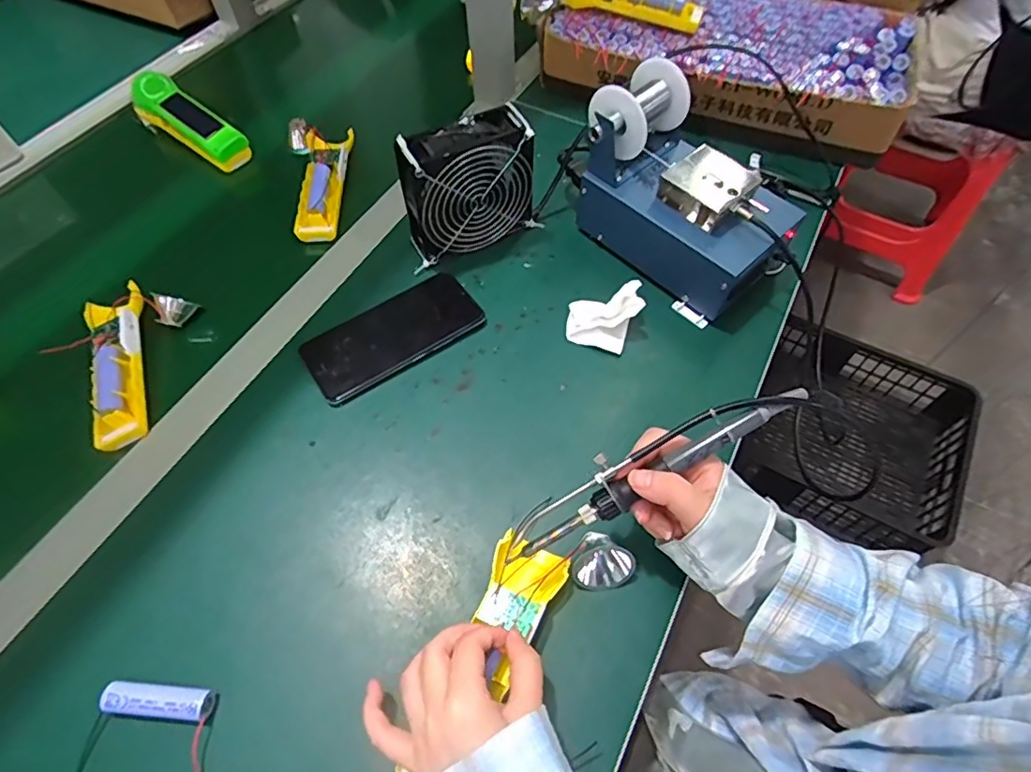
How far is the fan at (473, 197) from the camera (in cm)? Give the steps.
Opposite edges: (399, 182), (534, 143)
Actual size across the line of sight ≈ 13.5 cm
Size in pixels = √((534 - 399)² + (182 - 143)²) = 141 px
Focal length ≈ 570 px
Distance from the camera = focal length × actual size / size in pixels = 570 × 13.5 / 141 = 54.6 cm
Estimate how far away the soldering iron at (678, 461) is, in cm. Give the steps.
Opposite edges: (525, 545), (807, 394)
Actual size across the line of sight ≈ 20.2 cm
Size in pixels = √((807 - 525)² + (545 - 394)²) = 320 px
Distance from the camera = focal length × actual size / size in pixels = 570 × 20.2 / 320 = 36.0 cm
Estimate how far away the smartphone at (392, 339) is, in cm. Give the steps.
Opposite edges: (313, 380), (469, 294)
Actual size across the line of sight ≈ 16.3 cm
Size in pixels = √((469 - 313)² + (380 - 294)²) = 178 px
Distance from the camera = focal length × actual size / size in pixels = 570 × 16.3 / 178 = 52.2 cm
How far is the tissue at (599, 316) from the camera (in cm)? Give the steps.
Opposite edges: (568, 305), (645, 305)
Actual size across the line of sight ≈ 7.0 cm
Size in pixels = 645 - 568 = 77 px
Distance from the camera = focal length × actual size / size in pixels = 570 × 7.0 / 77 = 51.8 cm
